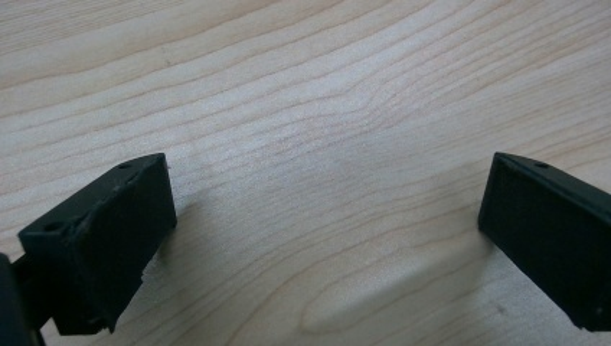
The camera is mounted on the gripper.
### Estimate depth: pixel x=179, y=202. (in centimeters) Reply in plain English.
Roughly 10.0 cm from the viewpoint.

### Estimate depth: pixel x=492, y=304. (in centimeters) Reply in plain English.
Roughly 9.1 cm from the viewpoint.

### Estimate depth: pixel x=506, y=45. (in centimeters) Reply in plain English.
Roughly 12.5 cm from the viewpoint.

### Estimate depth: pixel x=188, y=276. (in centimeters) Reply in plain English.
Roughly 9.2 cm from the viewpoint.

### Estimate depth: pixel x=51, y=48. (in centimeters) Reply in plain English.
Roughly 11.9 cm from the viewpoint.

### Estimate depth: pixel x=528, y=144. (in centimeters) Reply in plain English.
Roughly 11.0 cm from the viewpoint.

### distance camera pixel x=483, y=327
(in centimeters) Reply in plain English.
Roughly 8.9 cm.

